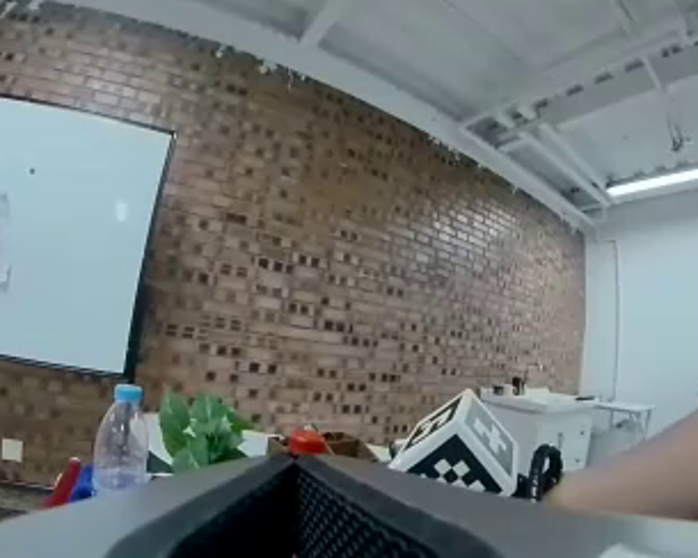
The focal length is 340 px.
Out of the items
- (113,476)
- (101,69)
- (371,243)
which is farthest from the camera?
(371,243)

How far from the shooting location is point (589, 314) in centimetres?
343.1

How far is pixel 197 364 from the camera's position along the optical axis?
138.2 cm

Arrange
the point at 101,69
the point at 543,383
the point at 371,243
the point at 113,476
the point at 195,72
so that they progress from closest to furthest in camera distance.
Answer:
the point at 113,476 < the point at 101,69 < the point at 195,72 < the point at 371,243 < the point at 543,383

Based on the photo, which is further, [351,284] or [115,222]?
[351,284]

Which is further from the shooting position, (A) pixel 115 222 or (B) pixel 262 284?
(B) pixel 262 284

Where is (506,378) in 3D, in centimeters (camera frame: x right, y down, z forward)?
(125.1, 76.5, 259.6)

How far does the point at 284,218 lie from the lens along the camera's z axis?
1679 millimetres

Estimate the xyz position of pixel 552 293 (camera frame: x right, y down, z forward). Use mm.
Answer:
(1891, 127, 3053)

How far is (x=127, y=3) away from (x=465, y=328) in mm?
2820

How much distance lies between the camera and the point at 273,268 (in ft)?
5.316

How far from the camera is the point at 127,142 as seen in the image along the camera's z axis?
1.032 metres

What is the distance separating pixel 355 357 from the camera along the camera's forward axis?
1837mm

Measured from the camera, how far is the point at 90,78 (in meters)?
1.195

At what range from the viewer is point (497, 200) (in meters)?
2.691

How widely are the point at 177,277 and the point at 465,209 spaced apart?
1.978 meters

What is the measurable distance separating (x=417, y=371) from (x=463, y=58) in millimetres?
2072

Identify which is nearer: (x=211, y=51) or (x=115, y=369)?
(x=115, y=369)

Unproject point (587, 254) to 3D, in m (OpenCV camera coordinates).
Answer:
(2.643, -0.273, 3.555)

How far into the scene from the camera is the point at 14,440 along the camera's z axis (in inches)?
36.37

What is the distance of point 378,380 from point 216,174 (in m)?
1.389

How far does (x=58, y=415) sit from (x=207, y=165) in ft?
4.242

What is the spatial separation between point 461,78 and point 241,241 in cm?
197.8
